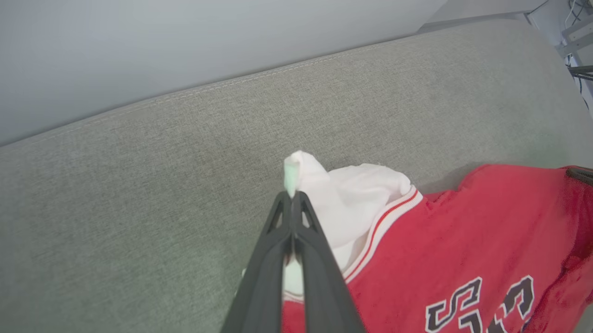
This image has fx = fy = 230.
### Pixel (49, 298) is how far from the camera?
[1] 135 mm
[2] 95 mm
[1]

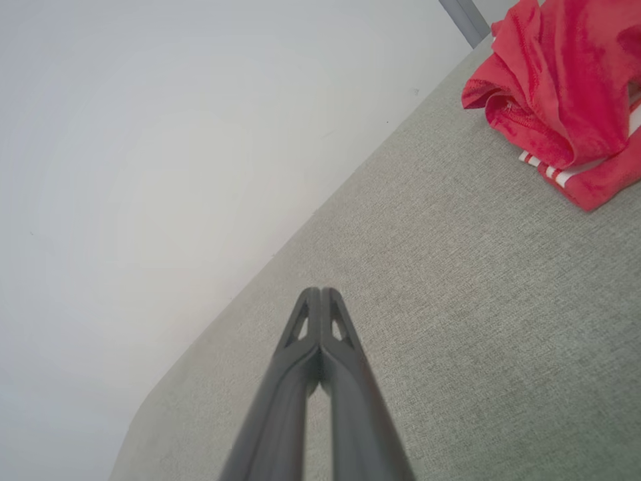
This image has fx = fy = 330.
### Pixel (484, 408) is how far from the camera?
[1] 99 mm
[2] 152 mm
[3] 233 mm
[2]

